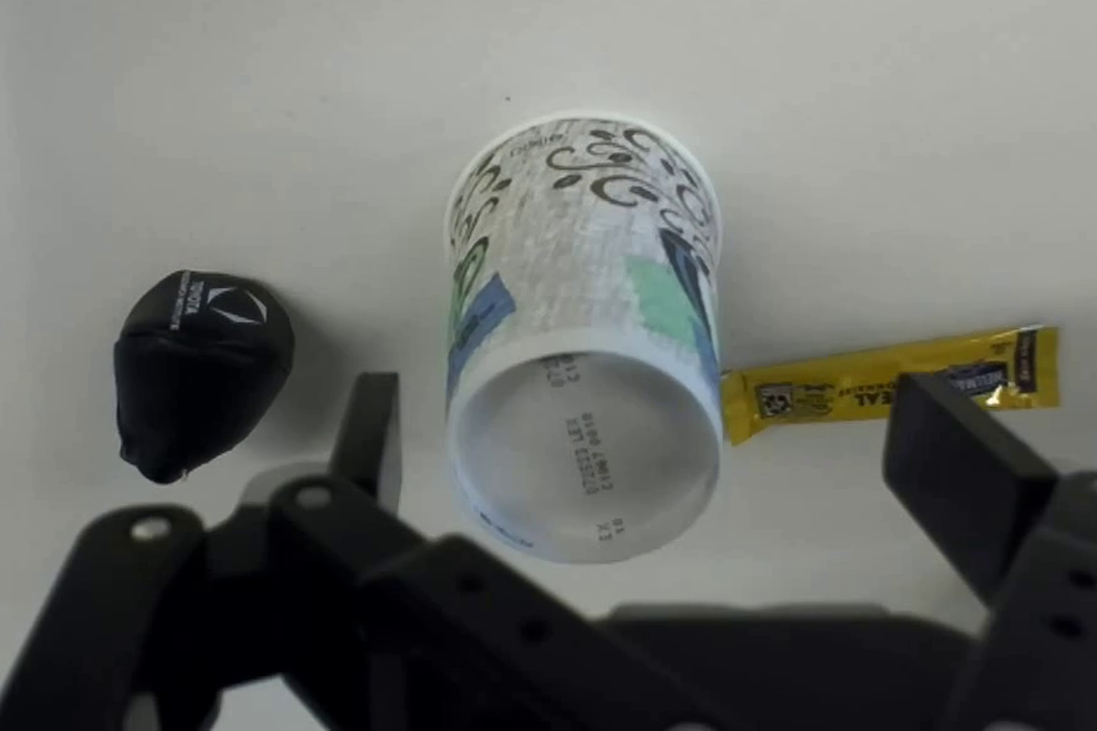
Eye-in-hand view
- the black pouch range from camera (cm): 27
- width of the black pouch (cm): 5
